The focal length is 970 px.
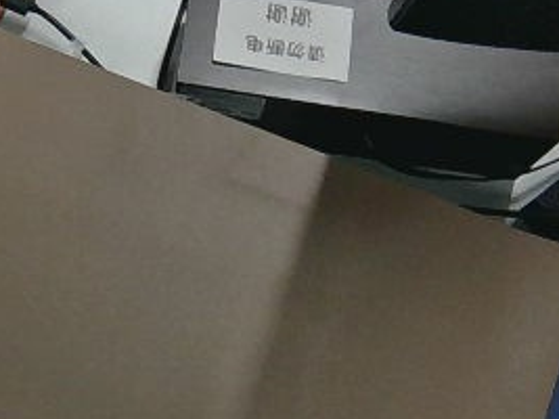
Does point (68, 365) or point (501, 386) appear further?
point (501, 386)

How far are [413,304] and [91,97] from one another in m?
0.196

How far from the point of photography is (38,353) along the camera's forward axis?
0.451 meters

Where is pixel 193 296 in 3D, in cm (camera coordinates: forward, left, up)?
(47.3, 4.2, -4.3)

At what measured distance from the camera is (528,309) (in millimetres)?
501

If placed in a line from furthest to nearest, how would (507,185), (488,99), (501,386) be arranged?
(507,185) > (488,99) > (501,386)

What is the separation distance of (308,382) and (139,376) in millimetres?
82

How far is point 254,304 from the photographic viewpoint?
0.477m

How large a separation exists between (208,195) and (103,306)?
0.256 ft

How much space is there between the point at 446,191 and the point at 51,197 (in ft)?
0.851

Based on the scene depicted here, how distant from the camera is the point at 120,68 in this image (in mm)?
616

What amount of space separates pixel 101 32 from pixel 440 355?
30.2 centimetres

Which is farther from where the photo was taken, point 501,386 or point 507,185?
point 507,185

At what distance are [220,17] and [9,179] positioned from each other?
165mm

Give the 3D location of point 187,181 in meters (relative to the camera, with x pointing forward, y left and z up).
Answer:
(0.491, 0.047, 0.014)

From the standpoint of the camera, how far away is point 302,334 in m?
0.476

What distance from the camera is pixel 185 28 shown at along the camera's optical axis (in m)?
0.560

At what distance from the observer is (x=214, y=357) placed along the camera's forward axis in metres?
0.465

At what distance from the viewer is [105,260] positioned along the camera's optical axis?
1.545 ft

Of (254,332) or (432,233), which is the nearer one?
(254,332)

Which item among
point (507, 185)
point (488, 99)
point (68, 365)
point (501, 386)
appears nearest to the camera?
point (68, 365)

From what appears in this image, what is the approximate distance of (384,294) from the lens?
49.0 centimetres

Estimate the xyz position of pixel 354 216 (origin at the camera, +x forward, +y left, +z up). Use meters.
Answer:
(0.501, -0.038, -0.004)
